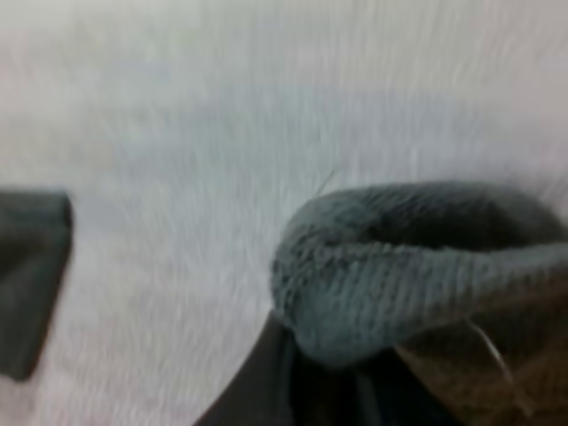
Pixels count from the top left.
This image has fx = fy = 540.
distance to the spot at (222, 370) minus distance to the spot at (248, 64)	-6.5 centimetres
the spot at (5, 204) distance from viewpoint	48.0 centimetres
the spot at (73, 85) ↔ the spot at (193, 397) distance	31.6 centimetres
